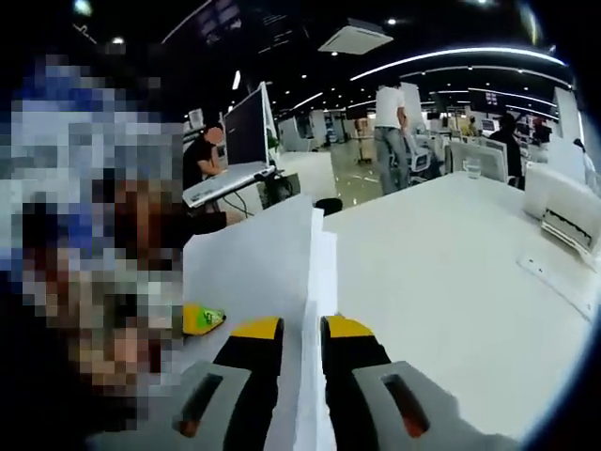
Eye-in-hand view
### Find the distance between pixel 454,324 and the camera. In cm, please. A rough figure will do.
17 cm

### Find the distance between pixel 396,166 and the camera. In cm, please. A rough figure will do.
236 cm

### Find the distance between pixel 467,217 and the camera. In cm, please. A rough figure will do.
37 cm

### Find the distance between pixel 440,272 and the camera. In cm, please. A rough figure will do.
25 cm

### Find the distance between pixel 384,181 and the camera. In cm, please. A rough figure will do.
258 cm

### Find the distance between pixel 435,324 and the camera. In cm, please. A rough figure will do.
18 cm

